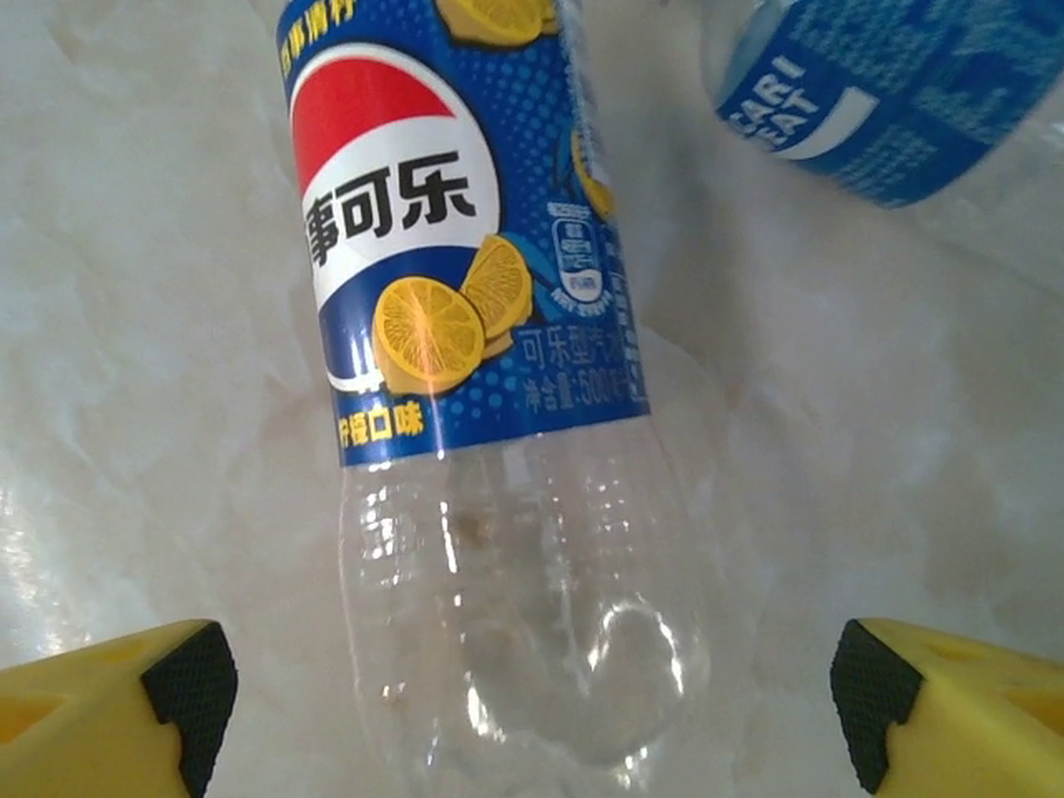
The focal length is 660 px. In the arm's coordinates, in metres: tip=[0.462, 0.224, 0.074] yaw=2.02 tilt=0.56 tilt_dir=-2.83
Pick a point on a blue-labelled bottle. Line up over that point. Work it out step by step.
Blue-labelled bottle: at (522, 591)
Going straight down, the gripper lands at: (511, 582)
Gap right in the picture ≈ 0.002 m
Gap up in the picture ≈ -0.002 m
Picture right, in the arm's axes = (cos(yaw), sin(yaw)) = (cos(2.02), sin(2.02)) = (-0.434, 0.901)
Picture up, in the arm's axes = (-sin(yaw), cos(yaw)) = (-0.901, -0.434)
Move = gap right * picture right + gap up * picture up = 0.002 * (-0.434, 0.901) + (-0.002) * (-0.901, -0.434) = (0.001, 0.003) m
Target = tip + move = (0.462, 0.224) + (0.001, 0.003) = (0.463, 0.227) m
Length of the move = sqrt(0.001^2 + 0.003^2) = 0.003 m
Lined up before moving (within 0.02 m)? 0.003 < 0.02, so yes
